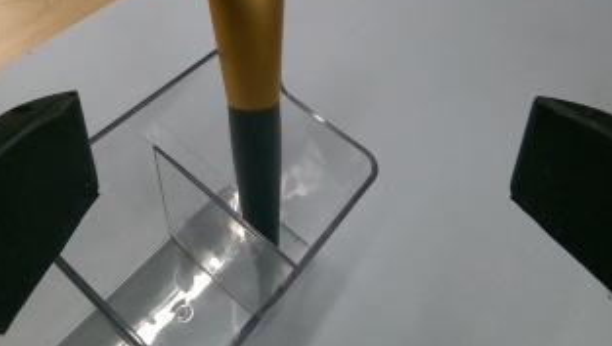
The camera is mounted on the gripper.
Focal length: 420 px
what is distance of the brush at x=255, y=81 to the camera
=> 121 mm
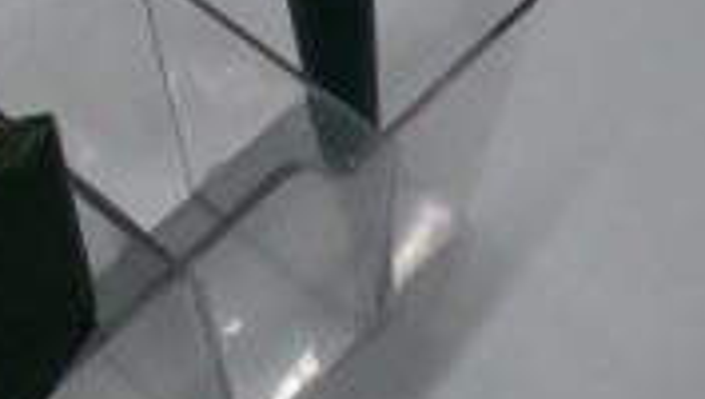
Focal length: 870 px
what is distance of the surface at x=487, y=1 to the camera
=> 164 mm
